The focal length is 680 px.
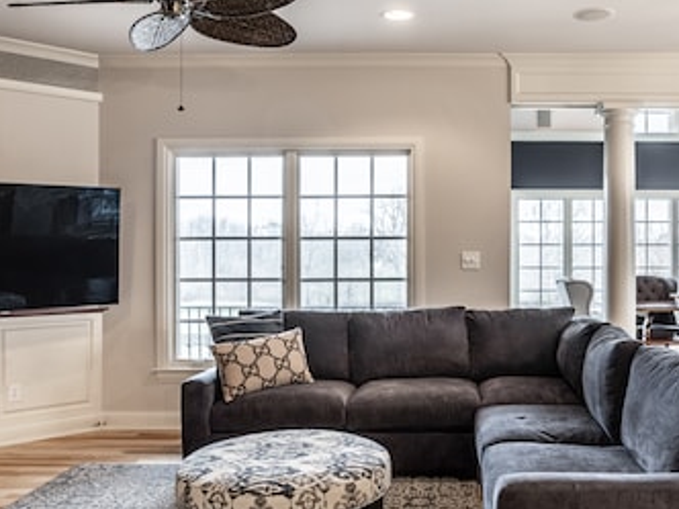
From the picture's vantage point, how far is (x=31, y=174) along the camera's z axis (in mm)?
5058

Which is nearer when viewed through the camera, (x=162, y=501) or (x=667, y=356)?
(x=667, y=356)

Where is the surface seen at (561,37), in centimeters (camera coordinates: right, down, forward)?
(148, -145, 439)

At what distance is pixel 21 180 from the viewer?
5.02m

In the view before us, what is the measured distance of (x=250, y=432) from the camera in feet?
12.4

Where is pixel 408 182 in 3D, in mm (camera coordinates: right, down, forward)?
(524, -531, 5040)

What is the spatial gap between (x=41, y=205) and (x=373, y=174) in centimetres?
224

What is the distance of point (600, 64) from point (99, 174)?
147 inches

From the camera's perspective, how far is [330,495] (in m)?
2.57

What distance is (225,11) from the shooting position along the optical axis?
2.98 meters

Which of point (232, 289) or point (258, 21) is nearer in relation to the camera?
point (258, 21)

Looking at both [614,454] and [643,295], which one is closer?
[614,454]

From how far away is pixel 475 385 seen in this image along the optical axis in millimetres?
3997

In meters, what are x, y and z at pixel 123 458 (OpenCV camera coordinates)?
(-1.29, 1.26, 4.39)

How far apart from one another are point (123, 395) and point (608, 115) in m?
4.12

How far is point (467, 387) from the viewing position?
3873 mm

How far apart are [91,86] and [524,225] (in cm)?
531

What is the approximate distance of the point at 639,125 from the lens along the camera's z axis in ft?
27.6

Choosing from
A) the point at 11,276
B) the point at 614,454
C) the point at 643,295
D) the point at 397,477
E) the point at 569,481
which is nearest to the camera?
the point at 569,481

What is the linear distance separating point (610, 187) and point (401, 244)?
1608mm

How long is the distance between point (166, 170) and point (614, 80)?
11.0 ft

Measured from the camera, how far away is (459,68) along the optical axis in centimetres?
493

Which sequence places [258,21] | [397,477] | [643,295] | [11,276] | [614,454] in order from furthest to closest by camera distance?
[643,295]
[11,276]
[397,477]
[258,21]
[614,454]
